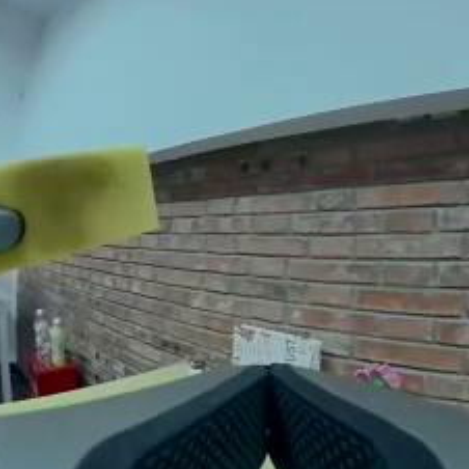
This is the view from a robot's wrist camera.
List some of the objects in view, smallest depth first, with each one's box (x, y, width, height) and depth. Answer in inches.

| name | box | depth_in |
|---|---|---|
| pink flower | [355, 363, 48, 25] | 22.3 |
| red box | [27, 351, 54, 45] | 45.4 |
| plastic bottle | [48, 318, 18, 49] | 48.4 |

